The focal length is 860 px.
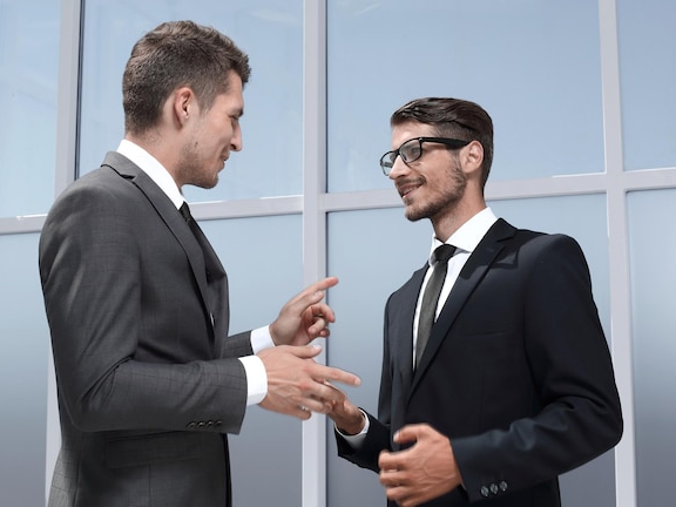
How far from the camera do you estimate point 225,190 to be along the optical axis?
4.01 metres

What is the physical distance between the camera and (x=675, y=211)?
10.7 ft

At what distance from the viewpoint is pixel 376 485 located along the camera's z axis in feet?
11.8

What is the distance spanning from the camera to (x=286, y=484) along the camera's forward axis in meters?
3.75

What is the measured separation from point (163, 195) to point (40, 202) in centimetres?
305

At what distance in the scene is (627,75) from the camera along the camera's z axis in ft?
11.2

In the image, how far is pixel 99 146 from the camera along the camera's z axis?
14.2ft

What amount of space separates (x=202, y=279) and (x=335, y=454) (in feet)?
7.50

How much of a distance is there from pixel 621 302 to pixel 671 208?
1.35 ft

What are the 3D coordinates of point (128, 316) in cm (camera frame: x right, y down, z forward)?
(-34, 10, 140)

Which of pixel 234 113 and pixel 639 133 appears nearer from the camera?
pixel 234 113

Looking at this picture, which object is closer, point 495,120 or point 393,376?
point 393,376

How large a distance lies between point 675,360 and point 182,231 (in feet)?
7.55

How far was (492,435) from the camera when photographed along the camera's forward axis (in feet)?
5.53

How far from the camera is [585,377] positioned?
172 centimetres

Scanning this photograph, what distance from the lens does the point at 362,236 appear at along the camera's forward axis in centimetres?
374

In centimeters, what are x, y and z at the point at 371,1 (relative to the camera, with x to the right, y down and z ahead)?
(15, -114, 389)

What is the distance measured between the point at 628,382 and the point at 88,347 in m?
2.38

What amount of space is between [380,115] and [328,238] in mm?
592

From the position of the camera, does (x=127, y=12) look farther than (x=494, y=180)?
Yes

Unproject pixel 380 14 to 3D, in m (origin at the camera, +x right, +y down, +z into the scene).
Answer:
(0.19, -1.07, 3.87)

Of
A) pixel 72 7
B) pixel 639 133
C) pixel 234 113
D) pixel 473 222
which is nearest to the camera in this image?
pixel 234 113

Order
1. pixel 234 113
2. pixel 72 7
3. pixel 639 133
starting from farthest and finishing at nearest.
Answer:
pixel 72 7, pixel 639 133, pixel 234 113
